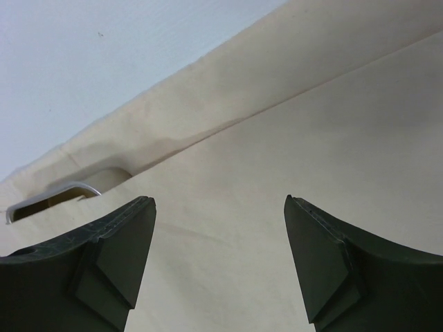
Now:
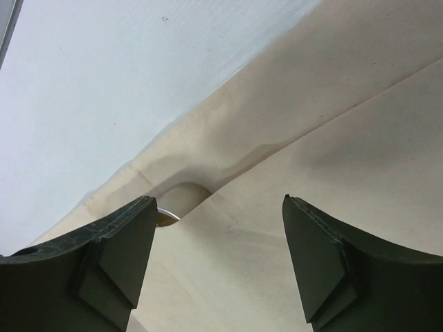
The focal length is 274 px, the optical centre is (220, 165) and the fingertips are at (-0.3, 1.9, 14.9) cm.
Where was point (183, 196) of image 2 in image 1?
[108, 178]
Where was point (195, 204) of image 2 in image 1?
[117, 183]
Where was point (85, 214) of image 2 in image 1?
[12, 188]
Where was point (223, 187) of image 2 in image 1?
[145, 171]
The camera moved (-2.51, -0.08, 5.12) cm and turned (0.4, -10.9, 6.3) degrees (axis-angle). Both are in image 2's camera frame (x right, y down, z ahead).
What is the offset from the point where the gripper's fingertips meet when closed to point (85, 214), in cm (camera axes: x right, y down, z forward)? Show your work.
Match in image 1: (12, 188)
Lens distortion: small
Without the rotation = (12, 188) rotated by (-0.4, 10.9, -6.3) degrees = (88, 205)
Parallax in y = 205 - 214 = -9 px, too small to triangulate
Depth by eye ≈ 29.8 cm
Right of the camera = (x - centre x) × depth / focal length = (85 - 220) × 29.8 / 274 = -14.7 cm
Down from the camera = (y - centre y) × depth / focal length = (214 - 165) × 29.8 / 274 = 5.3 cm
From the fingertips = (right, down, depth) - fingertips = (-14.7, 5.3, 29.8) - (-0.3, 1.9, 14.9) = (-14.4, 3.4, 14.9) cm
Between the fingers? no
